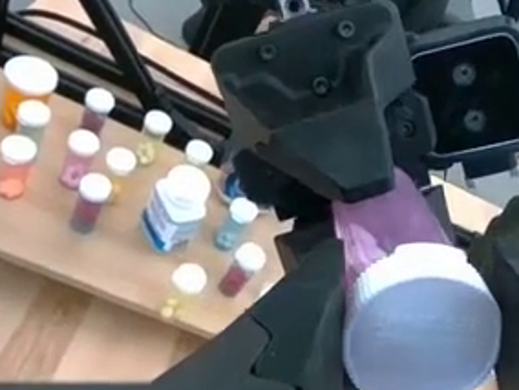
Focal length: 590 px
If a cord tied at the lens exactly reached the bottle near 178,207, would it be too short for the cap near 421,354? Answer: no
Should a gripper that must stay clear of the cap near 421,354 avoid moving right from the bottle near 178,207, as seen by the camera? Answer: yes
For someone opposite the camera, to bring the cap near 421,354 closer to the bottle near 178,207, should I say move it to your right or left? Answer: right
